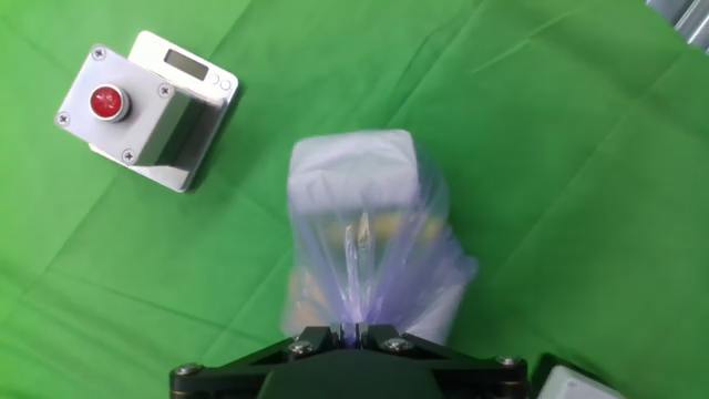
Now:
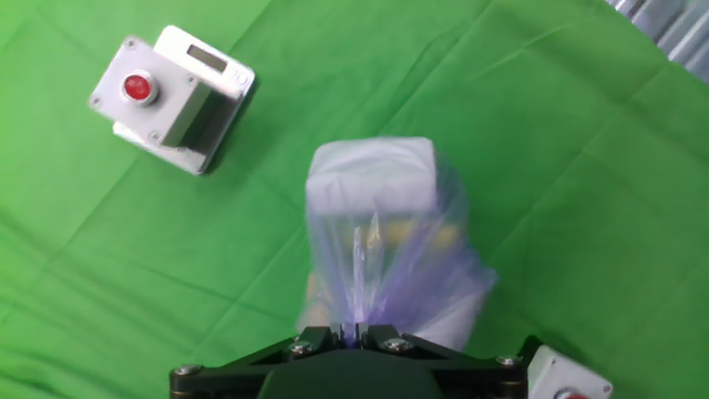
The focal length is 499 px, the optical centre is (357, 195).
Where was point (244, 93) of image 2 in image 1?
[228, 101]
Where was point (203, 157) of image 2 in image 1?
[185, 174]
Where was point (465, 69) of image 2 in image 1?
[467, 64]
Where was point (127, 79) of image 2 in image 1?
[96, 93]
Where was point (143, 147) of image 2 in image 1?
[122, 165]
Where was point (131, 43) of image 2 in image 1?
[98, 53]
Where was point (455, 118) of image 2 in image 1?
[458, 118]
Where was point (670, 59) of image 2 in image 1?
[689, 43]
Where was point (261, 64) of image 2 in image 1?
[246, 69]
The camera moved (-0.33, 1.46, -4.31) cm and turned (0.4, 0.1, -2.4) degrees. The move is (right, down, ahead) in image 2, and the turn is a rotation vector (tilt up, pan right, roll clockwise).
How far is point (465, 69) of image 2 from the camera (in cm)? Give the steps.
In image 1: (467, 64)
Lens distortion: small
With the camera's turn undone = (467, 64) rotated by (-0.4, -0.1, 2.4) degrees = (471, 72)
Disparity in x = 471 - 465 = 6 px, too small to triangulate
Depth by eye ≈ 54.0 cm
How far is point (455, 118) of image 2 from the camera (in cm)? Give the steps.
In image 1: (458, 118)
Lens distortion: small
With the camera's turn undone = (458, 118) rotated by (-0.4, -0.1, 2.4) degrees = (460, 126)
Disparity in y = 126 - 118 = 8 px, too small to triangulate
Depth by eye ≈ 54.3 cm
